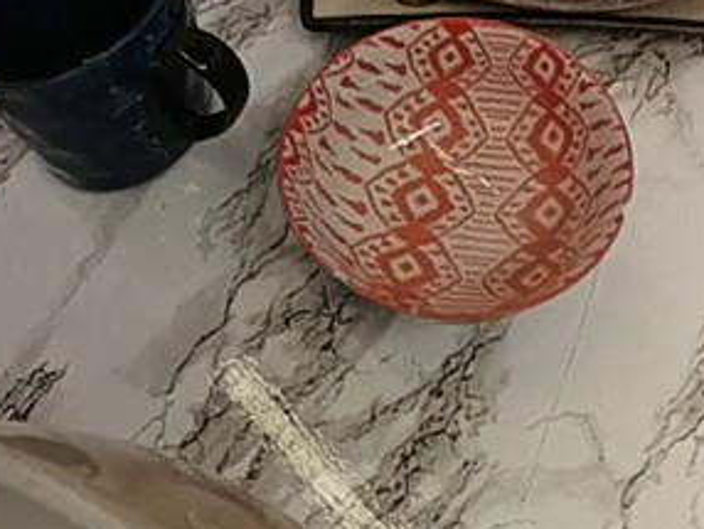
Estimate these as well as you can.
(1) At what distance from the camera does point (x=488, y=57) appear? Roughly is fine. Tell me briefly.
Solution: About 300 mm from the camera.
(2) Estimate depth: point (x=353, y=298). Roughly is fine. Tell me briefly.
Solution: Looks like 313 mm.
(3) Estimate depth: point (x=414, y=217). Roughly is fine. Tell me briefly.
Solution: About 314 mm from the camera.
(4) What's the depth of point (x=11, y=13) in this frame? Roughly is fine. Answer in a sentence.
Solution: I'd say 311 mm.
